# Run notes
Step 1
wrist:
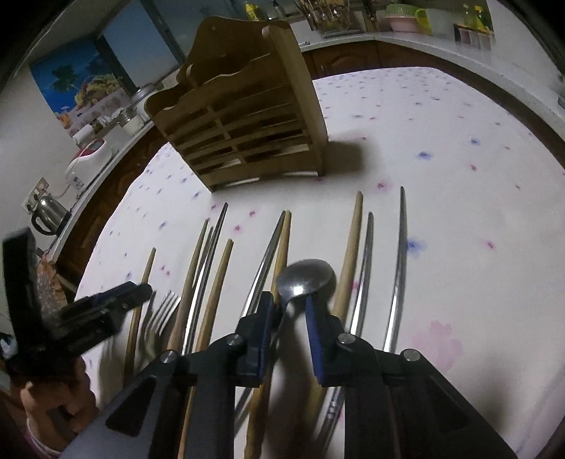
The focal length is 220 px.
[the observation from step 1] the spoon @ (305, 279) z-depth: 5 in
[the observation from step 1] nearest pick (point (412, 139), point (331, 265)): point (331, 265)
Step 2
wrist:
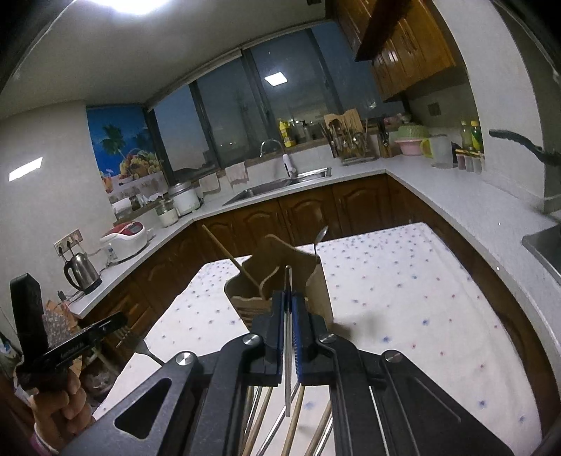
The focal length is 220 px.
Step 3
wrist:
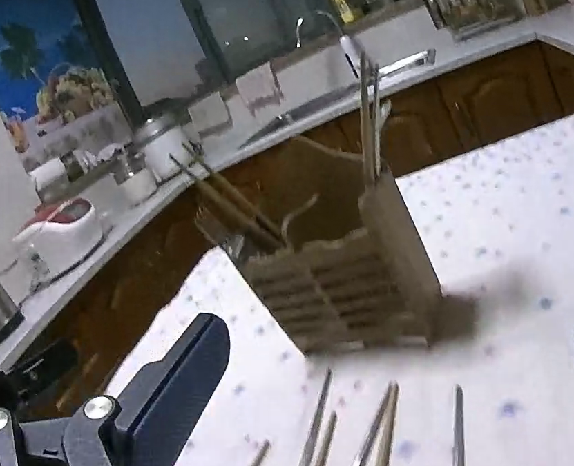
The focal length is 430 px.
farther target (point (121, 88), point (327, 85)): point (121, 88)
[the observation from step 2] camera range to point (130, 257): 46 in
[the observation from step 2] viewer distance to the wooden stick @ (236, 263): 15 in
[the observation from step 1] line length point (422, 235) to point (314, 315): 3 in
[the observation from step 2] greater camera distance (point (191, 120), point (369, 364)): point (191, 120)
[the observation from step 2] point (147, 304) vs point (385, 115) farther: point (385, 115)
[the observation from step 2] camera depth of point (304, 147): 66 in
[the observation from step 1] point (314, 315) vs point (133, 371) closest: point (314, 315)
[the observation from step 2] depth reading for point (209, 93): 70 in
